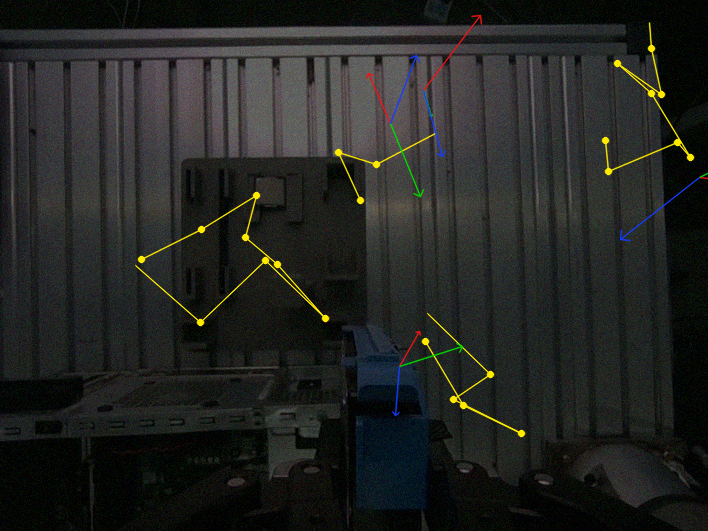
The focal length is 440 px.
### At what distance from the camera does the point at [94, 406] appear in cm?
34.4 centimetres.

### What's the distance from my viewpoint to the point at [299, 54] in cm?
51.1 centimetres.

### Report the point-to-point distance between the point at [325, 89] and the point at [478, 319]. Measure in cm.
32.2 centimetres.

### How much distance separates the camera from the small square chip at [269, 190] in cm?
48.8 centimetres.

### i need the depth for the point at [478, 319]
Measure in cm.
51.0 centimetres.

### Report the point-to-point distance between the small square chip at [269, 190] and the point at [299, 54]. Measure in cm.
16.8 centimetres.

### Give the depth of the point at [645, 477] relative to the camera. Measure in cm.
44.7 centimetres.

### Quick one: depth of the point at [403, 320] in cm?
50.6 centimetres.

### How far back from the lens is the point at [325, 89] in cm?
51.2 centimetres.

